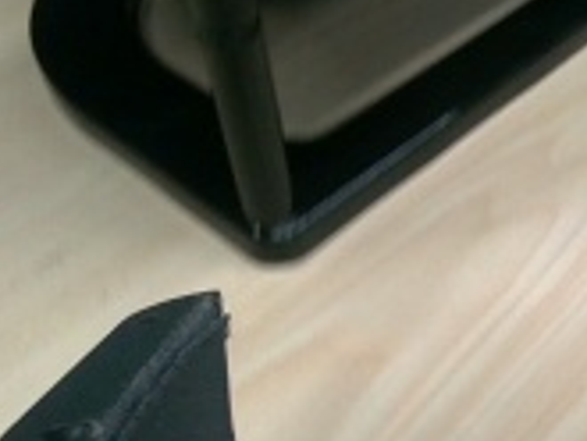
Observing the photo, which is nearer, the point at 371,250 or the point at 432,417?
the point at 432,417

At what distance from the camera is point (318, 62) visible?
0.330m

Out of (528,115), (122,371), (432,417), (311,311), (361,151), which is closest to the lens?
(122,371)

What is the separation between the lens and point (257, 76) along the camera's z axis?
21.3 cm

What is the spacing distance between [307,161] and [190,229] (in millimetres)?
45

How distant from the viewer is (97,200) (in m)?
0.285

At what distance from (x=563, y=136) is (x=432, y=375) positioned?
116mm

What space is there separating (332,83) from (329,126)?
0.086ft

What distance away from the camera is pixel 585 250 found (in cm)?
23.8

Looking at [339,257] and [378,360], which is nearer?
[378,360]

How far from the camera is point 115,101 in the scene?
0.998 feet

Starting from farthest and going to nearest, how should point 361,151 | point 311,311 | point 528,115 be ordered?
point 528,115, point 361,151, point 311,311

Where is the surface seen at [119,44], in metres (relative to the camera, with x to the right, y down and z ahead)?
(-0.066, -0.069, 0.330)

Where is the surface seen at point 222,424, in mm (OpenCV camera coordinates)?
(-8, 25, 96)

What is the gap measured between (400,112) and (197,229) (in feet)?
0.271

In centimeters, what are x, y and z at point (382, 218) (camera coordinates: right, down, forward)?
(3.0, -0.1, 26.0)

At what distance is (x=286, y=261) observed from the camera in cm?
25.0

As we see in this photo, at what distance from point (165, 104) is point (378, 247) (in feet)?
0.327

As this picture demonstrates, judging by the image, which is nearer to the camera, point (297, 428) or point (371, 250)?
point (297, 428)

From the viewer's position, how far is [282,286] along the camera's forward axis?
0.805 feet

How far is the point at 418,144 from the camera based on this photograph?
0.884 ft

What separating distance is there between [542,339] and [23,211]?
181mm

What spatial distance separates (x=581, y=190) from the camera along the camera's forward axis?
257mm
